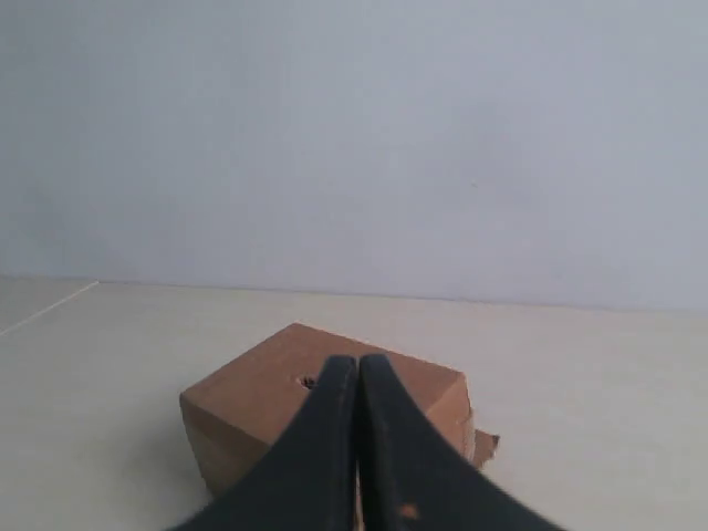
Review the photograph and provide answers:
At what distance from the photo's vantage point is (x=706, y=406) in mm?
480

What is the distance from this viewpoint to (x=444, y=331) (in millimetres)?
672

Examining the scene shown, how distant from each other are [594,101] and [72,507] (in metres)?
0.64

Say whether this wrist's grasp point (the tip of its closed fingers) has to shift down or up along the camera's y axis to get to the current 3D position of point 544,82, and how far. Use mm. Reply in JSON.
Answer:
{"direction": "up", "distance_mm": 205}

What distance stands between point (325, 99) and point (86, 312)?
569 millimetres

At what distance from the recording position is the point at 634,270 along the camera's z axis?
62.8 centimetres

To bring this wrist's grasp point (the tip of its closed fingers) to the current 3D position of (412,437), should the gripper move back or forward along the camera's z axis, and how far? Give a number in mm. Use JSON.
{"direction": "back", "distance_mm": 39}

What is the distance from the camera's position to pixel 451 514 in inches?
2.43

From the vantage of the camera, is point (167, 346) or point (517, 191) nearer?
point (517, 191)

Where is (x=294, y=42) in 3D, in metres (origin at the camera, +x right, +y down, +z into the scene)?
(-0.071, -0.249, 0.676)

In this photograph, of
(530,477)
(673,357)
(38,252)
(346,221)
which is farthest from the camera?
(38,252)

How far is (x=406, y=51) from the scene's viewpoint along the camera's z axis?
2.056 feet

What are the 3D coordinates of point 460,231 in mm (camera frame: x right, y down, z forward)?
(139, -16, 697)

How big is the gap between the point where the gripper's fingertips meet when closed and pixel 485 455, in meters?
0.39

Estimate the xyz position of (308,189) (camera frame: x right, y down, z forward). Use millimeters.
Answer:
(-62, -77, 769)

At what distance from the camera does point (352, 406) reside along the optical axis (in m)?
0.09

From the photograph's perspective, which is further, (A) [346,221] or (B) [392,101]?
(A) [346,221]

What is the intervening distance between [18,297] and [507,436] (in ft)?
3.19

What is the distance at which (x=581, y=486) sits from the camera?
42.2 cm

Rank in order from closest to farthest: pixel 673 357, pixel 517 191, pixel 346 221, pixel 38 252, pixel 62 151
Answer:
pixel 673 357, pixel 517 191, pixel 346 221, pixel 62 151, pixel 38 252

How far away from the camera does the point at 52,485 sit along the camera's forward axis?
1.763 ft

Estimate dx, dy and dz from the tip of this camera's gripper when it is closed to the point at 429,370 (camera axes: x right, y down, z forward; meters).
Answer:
(0.058, 0.063, 0.297)

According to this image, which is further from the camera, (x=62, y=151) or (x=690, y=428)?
(x=62, y=151)

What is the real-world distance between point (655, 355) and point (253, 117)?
0.56 m

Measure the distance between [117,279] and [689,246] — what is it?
0.91 meters

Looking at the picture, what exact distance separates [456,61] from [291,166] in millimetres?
270

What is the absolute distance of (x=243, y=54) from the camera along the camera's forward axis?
71.3 cm
